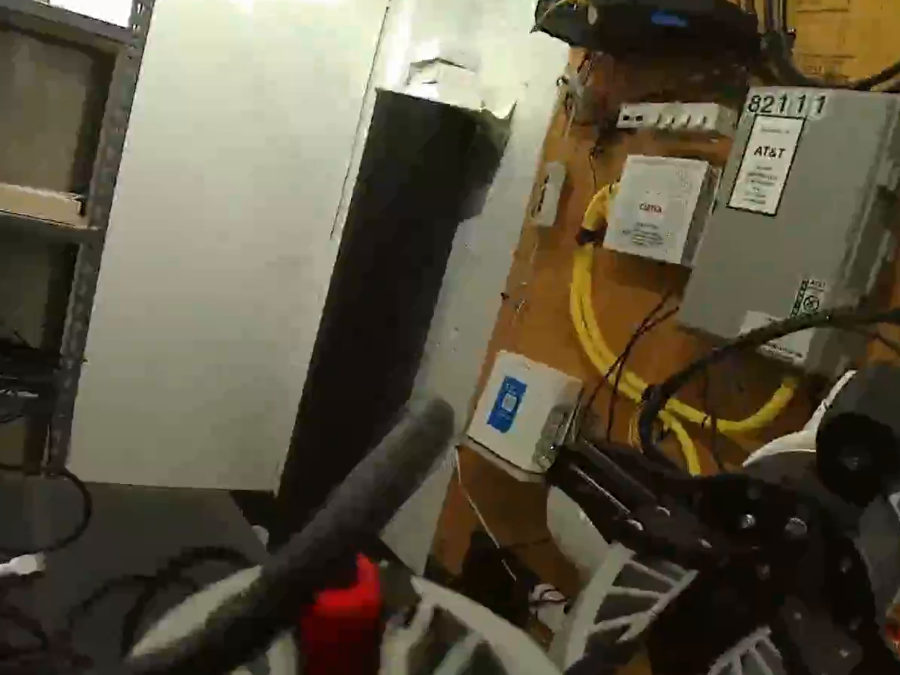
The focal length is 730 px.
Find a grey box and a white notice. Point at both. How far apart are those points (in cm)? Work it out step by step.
Grey box: pixel (802, 227), depth ≈ 90.8 cm
White notice: pixel (775, 134), depth ≈ 95.0 cm
Difference across the image ≈ 13.8 cm
Depth difference = 95.0 - 90.8 = 4.2 cm
Distance = √(difference across the image² + depth difference²) = √(13.8² + 4.2²) = 14.4 cm
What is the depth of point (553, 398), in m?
1.379
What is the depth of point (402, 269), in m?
1.738
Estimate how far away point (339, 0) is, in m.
1.764
